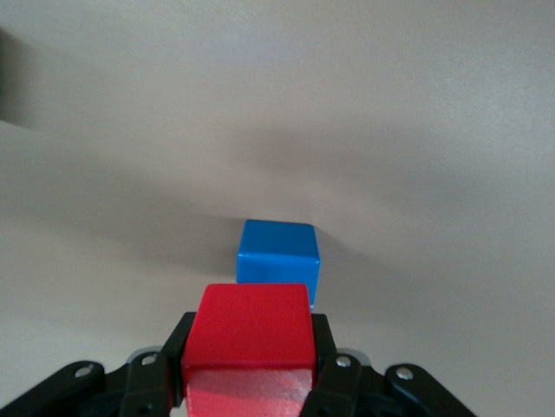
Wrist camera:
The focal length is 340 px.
The distance between the lens and the blue cube at (279, 254) is 203 mm.
Between point (128, 404) and point (298, 373), the object deeper in the scene is point (298, 373).
Looking at the red block at (251, 334) and point (105, 82), the camera sits closer to the red block at (251, 334).
The segment joining the blue cube at (279, 254) and the red block at (251, 334) has a length of 76 mm.
Between point (12, 219) and point (472, 367), the greater distance from the camera belongs to point (472, 367).
The distance of point (12, 219) from point (105, 82) is about 128 mm.
